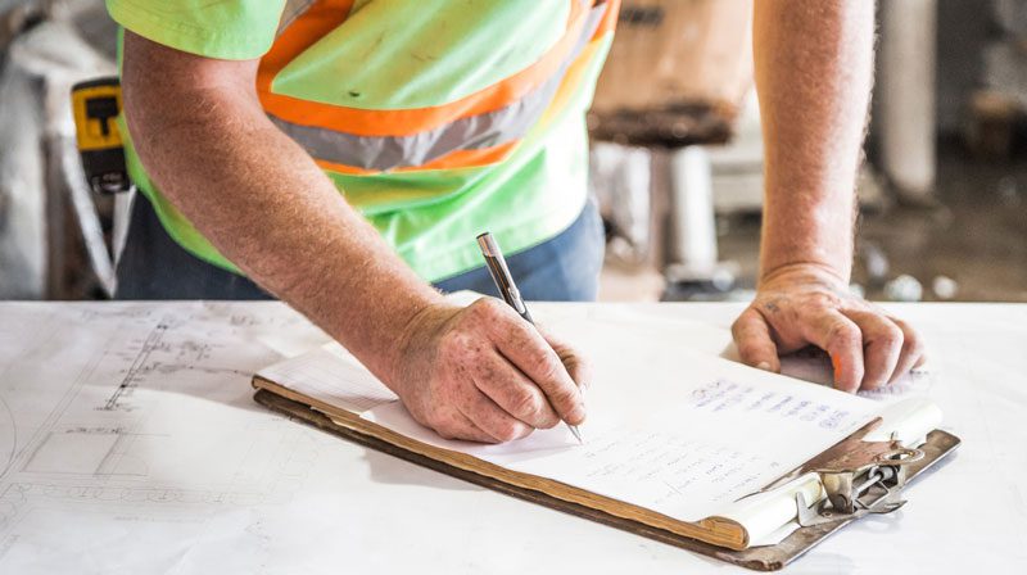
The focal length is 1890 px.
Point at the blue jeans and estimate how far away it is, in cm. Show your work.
Location: (208, 280)
Opposite edges: (120, 265), (601, 265)
Size in pixels = 601 − 120 = 481 px
True size ≈ 35.5 cm
Distance = focal length × true size ÷ size in pixels = 1890 × 35.5 ÷ 481 = 139.5 cm
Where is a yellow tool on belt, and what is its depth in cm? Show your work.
Location: (100, 134)
Opposite edges: (93, 80), (109, 193)
Size in pixels = √((109 − 93)² + (193 − 80)²) = 114 px
True size ≈ 8.2 cm
Distance = focal length × true size ÷ size in pixels = 1890 × 8.2 ÷ 114 = 135.9 cm
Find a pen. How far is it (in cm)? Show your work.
Location: (509, 289)
Opposite edges: (483, 235), (583, 443)
Size in pixels = √((583 − 483)² + (443 − 235)²) = 231 px
True size ≈ 13.4 cm
Distance = focal length × true size ÷ size in pixels = 1890 × 13.4 ÷ 231 = 109.6 cm
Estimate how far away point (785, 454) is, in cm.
101.6
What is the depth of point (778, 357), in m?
1.177
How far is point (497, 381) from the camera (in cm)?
101.7
